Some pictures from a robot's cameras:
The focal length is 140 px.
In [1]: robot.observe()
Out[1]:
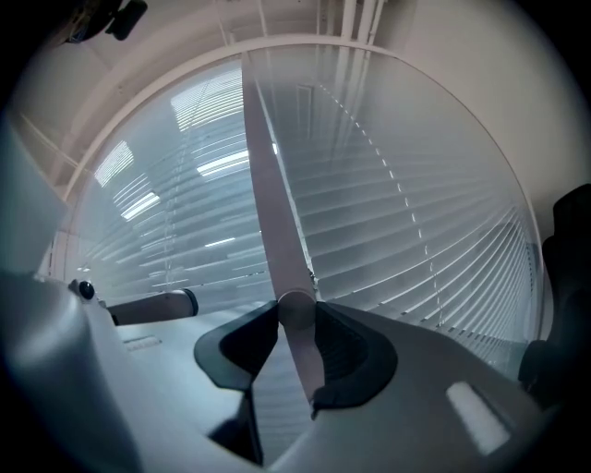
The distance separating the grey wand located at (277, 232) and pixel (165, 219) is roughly 20.9 cm.
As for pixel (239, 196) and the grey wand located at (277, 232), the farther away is pixel (239, 196).
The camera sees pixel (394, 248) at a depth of 14.9 cm.
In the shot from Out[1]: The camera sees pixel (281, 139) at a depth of 19.5 cm.
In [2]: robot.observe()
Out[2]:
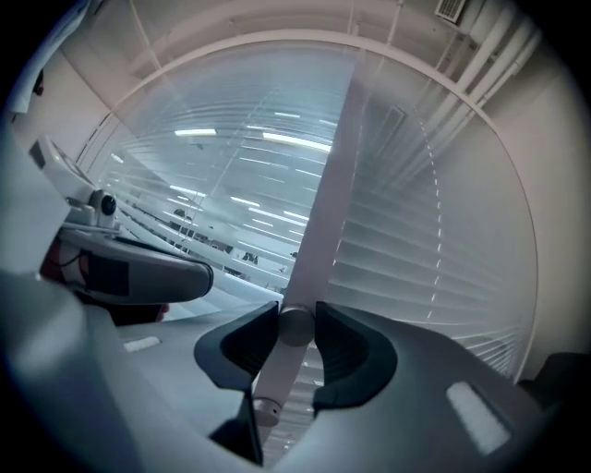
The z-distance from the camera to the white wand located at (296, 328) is 9.1 cm.
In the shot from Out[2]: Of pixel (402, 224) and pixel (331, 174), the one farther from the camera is pixel (402, 224).
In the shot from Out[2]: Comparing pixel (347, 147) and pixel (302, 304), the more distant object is pixel (347, 147).
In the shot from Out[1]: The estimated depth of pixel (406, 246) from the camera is 15.0 cm.
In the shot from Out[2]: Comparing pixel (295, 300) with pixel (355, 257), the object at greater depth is pixel (355, 257).
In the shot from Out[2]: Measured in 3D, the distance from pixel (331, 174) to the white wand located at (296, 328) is 13.7 cm.
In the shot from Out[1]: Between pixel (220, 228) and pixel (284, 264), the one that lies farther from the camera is pixel (220, 228).
